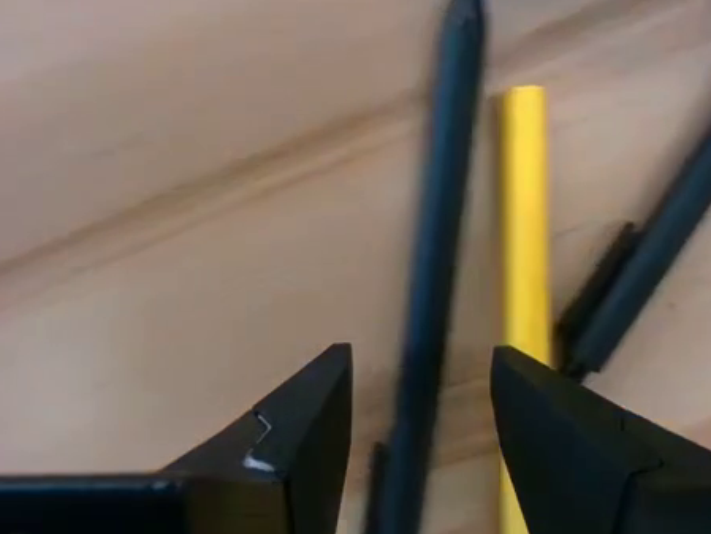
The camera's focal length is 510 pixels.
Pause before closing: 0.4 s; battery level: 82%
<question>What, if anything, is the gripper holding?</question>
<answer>Nothing, its jaws are open</answer>
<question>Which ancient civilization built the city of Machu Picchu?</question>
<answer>The Inca civilization built Machu Picchu.</answer>
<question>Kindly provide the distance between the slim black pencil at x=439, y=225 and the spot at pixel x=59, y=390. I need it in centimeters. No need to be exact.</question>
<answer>approx. 10 cm</answer>
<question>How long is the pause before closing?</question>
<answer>0.4 s</answer>
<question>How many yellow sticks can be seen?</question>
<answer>One</answer>
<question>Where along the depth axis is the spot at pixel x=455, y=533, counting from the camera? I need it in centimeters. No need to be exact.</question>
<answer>approx. 15 cm</answer>
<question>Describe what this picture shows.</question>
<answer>A close-up of a wooden surface with dark pen-like objects and a yellow stick lying on it, seen past the black jaws of a gripper.</answer>
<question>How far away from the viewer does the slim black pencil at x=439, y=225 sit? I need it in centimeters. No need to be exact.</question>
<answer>approx. 12 cm</answer>
